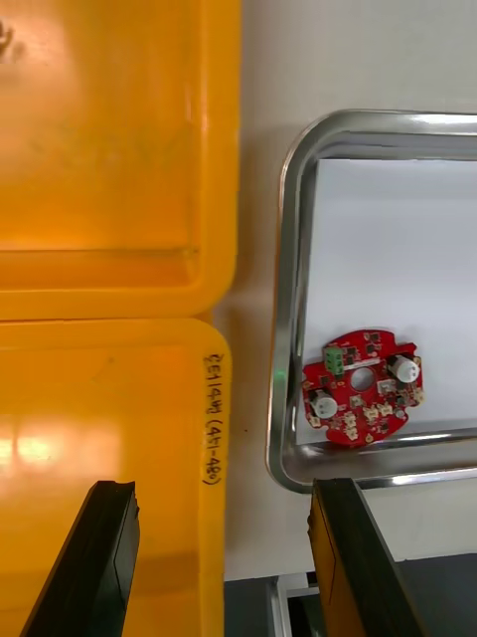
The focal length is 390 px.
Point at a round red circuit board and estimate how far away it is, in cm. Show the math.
Location: (360, 388)
Endpoints: (303, 396), (421, 379)
Size in pixels = sqrt((421 - 303)^2 + (396 - 379)^2) = 119 px
True size: about 9.1 cm
Depth = focal length * true size / size in pixels = 390 * 9.1 / 119 = 29.8 cm
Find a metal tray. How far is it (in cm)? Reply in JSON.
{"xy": [454, 452], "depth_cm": 31.4}
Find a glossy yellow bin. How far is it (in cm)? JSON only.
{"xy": [163, 408], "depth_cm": 28.1}
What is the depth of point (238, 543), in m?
0.34
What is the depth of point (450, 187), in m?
0.25
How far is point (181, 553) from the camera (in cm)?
33.3
